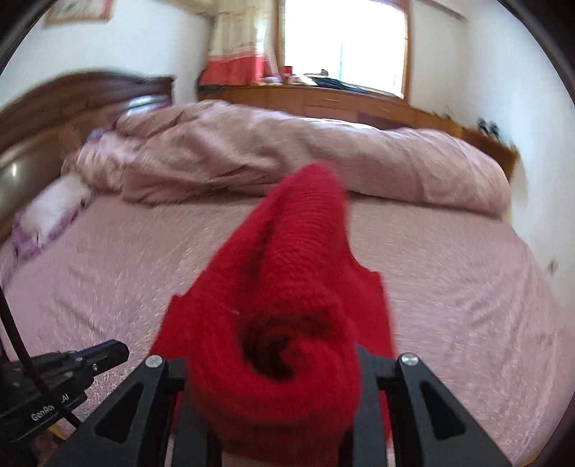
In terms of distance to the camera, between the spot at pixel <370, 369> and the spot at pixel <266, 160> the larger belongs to the spot at pixel <266, 160>.
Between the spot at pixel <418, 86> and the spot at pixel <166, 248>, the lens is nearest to the spot at pixel <166, 248>.
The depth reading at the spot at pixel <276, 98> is 183.0 cm.
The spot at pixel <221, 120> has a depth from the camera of 51.5 cm.
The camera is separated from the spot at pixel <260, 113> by 51.7 cm.
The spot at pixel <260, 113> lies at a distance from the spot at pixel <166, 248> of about 41.9 cm.
